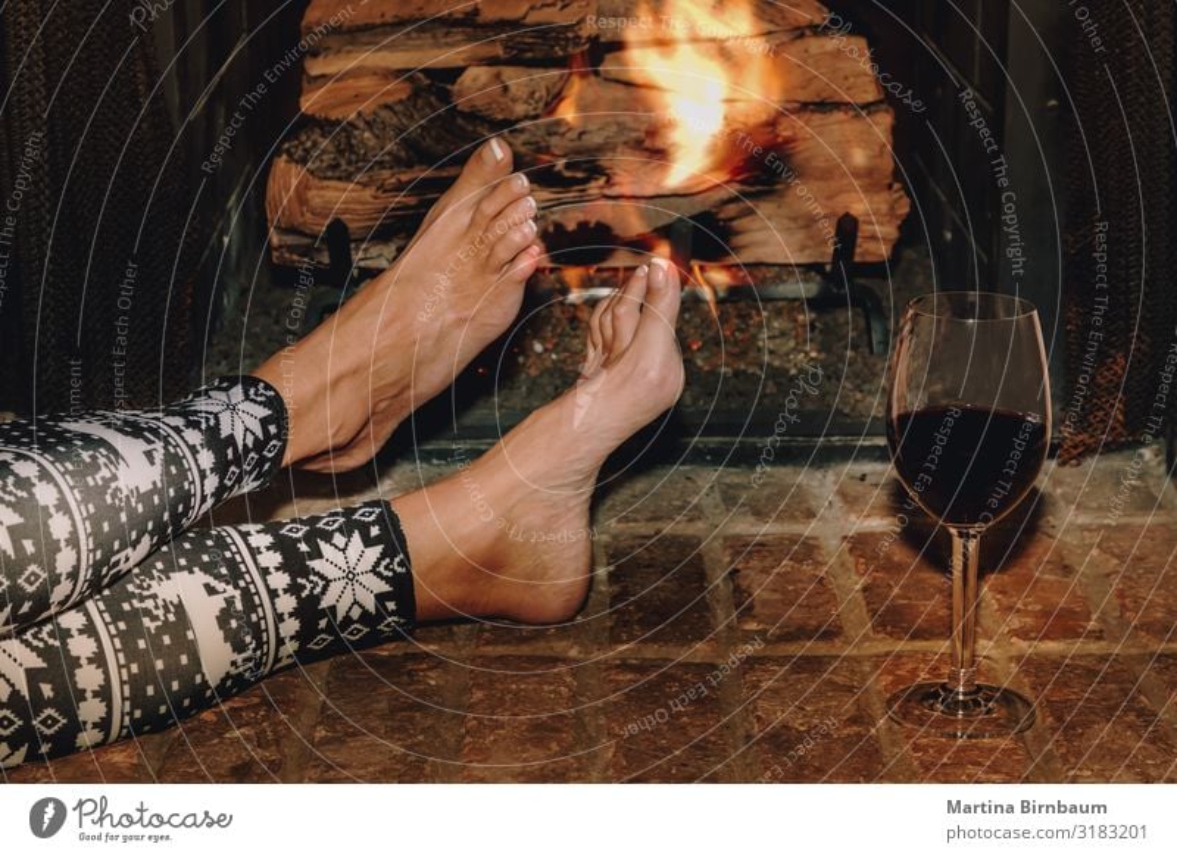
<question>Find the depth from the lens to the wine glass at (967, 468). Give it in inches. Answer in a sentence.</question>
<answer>In camera coordinates, the wine glass at (967, 468) has a depth of 45.6 in.</answer>
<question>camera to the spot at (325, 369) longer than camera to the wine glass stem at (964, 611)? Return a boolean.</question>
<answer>True</answer>
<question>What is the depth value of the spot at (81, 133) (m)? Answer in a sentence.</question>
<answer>The distance from the camera to the spot at (81, 133) is 1.502 m.</answer>
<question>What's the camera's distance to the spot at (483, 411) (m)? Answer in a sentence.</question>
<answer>The spot at (483, 411) sits 1.649 m from the camera.</answer>
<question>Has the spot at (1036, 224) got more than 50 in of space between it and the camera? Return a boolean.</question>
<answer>True</answer>
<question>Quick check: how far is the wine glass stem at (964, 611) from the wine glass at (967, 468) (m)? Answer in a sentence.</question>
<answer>Going straight from the wine glass stem at (964, 611) to the wine glass at (967, 468) covers 0.114 m.</answer>
